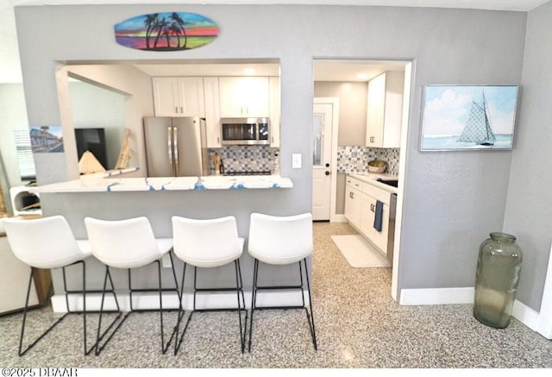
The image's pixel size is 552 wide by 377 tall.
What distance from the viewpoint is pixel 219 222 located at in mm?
1662

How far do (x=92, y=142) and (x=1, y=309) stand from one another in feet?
7.16

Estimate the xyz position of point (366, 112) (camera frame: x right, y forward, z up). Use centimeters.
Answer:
(155, 441, 131)

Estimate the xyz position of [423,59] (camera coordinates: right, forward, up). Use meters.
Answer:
(1.18, 2.04, 1.03)

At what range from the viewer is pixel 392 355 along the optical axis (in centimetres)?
177

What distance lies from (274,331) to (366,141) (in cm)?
343

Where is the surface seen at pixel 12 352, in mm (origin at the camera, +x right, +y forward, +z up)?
(-1891, 1833, -1176)

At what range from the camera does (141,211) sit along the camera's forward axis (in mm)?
2141

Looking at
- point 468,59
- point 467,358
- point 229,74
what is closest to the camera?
point 467,358

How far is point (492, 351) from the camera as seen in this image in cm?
180

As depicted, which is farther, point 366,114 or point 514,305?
point 366,114

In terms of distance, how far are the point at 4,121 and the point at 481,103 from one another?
6558mm

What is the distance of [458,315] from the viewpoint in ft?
7.22

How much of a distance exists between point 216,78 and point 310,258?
3.07m

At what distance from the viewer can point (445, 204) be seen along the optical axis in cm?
223

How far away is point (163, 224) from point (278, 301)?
1208 millimetres

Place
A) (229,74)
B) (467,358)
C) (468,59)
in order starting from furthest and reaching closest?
1. (229,74)
2. (468,59)
3. (467,358)

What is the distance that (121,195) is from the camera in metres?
2.11

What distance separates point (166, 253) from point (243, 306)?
0.83 meters

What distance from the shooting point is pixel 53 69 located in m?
1.96

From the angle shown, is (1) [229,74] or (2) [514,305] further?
(1) [229,74]

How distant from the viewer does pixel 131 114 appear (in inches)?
131

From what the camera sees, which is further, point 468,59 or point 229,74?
point 229,74
